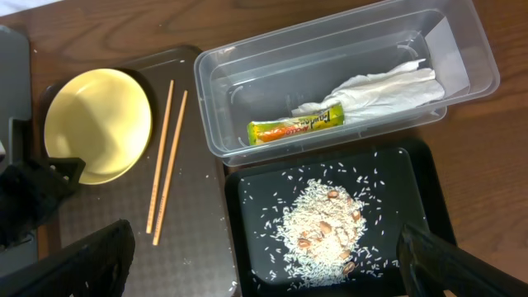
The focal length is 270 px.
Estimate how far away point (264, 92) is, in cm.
40.9
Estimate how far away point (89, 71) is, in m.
0.458
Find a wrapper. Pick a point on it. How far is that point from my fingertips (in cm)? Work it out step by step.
Where the fingertips would meet: at (261, 245), depth ~ 9.5 cm
Wrapper: at (294, 126), depth ~ 36.5 cm
Forward = object depth - fingertip depth = 36.5 - 9.5 = 27.0 cm
Right of the fingertips ~ 4.6 cm
Down from the fingertips ~ -6.3 cm
Distance = sqrt(forward**2 + right**2 + down**2) = sqrt(27.0**2 + 4.6**2 + (-6.3)**2) = 28.1 cm
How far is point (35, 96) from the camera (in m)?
0.465
